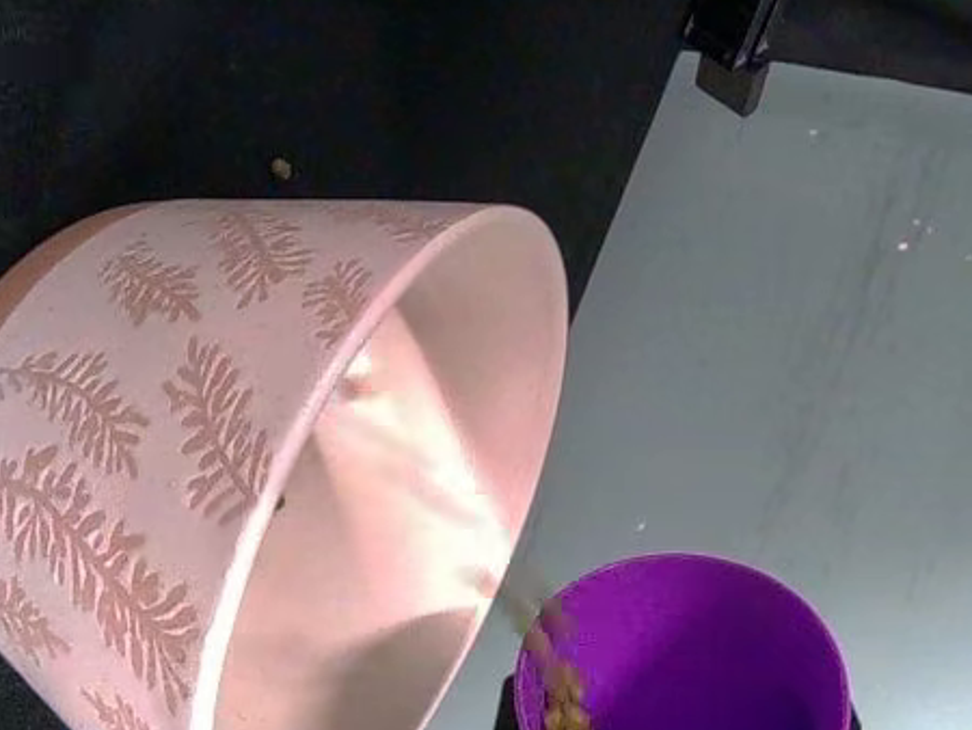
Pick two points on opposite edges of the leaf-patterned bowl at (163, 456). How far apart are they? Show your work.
Actual size: about 11.4 cm
Edge pixels: (35, 690), (517, 209)
Size in the image = sqrt((517 - 35)^2 + (690 - 209)^2) = 681 px
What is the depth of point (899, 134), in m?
0.805
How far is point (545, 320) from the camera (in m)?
0.207
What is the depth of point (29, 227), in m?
0.153
